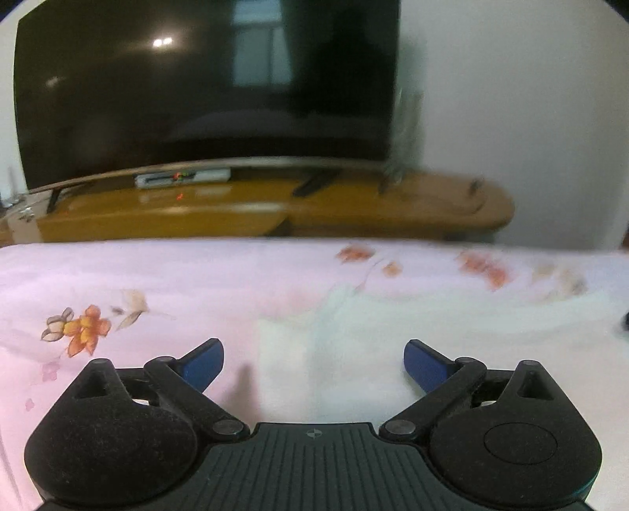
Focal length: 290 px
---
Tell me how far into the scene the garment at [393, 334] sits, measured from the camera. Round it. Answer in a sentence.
The estimated depth of the garment at [393, 334] from the camera is 21 centimeters.
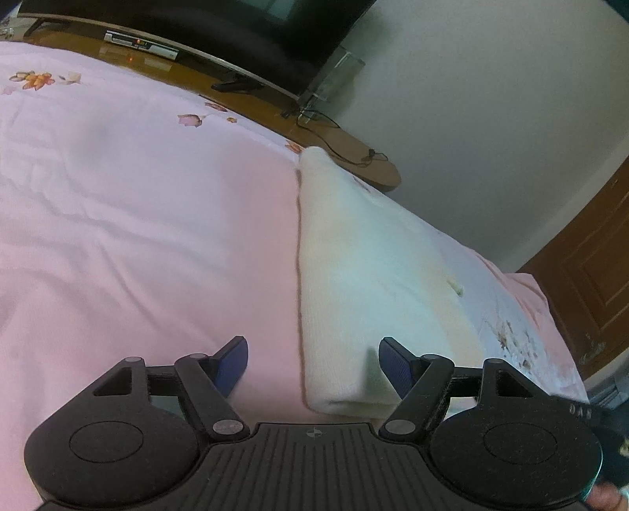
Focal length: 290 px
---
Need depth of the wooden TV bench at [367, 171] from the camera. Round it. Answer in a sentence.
The wooden TV bench at [367, 171] lies at roughly 87 centimeters from the camera.
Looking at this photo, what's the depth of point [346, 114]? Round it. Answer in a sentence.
Point [346, 114] sits 105 centimeters from the camera.
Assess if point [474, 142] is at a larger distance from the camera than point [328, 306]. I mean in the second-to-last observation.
Yes
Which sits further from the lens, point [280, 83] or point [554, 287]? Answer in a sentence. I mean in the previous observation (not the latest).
Between point [280, 83] and point [554, 287], the one that lies farther from the camera is point [280, 83].
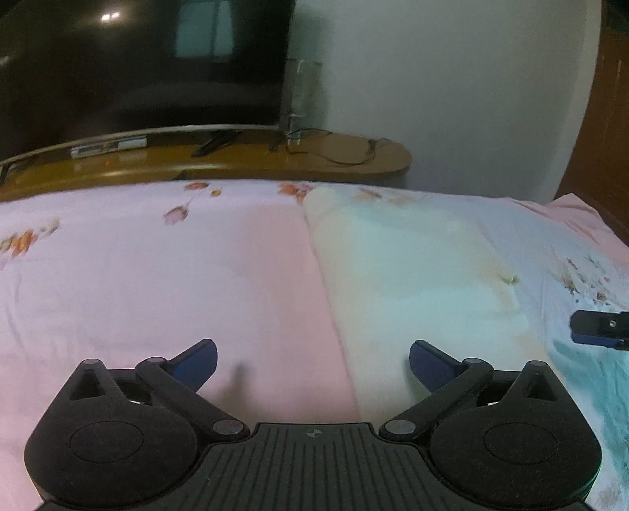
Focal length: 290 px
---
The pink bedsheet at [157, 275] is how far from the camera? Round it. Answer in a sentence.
The depth of the pink bedsheet at [157, 275] is 24 centimeters.
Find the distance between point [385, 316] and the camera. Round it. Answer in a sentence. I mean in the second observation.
The estimated depth of point [385, 316] from the camera is 18 centimeters.
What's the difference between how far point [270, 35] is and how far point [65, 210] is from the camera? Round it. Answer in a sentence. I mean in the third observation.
Relative to the camera, point [270, 35] is deeper than point [65, 210] by 30 centimeters.
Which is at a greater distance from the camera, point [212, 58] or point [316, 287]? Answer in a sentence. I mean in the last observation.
Comparing point [212, 58] with point [316, 287], the object at greater depth is point [212, 58].
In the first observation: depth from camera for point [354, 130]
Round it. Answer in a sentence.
Point [354, 130] lies at roughly 67 centimeters from the camera.
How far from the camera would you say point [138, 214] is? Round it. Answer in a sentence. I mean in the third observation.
Point [138, 214] is at a depth of 32 centimeters.
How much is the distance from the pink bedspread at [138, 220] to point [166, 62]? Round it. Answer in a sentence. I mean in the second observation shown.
In the real scene, the pink bedspread at [138, 220] and point [166, 62] are separated by 80 centimeters, point to point.
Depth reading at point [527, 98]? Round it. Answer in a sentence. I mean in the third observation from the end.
The picture puts point [527, 98] at a depth of 77 centimeters.
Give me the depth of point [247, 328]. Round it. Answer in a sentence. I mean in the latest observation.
The estimated depth of point [247, 328] from the camera is 22 centimeters.
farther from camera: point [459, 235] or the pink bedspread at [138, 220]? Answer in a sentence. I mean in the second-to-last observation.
Checking point [459, 235] against the pink bedspread at [138, 220], the farther from the camera turns out to be point [459, 235].
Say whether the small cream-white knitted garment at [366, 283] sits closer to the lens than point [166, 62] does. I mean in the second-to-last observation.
Yes
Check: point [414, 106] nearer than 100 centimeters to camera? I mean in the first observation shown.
Yes
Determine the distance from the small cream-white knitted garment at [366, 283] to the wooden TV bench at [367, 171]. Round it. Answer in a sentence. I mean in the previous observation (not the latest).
The segment joining the small cream-white knitted garment at [366, 283] and the wooden TV bench at [367, 171] has a length of 76 centimeters.
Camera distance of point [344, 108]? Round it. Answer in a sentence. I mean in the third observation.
Point [344, 108] is at a depth of 102 centimeters.
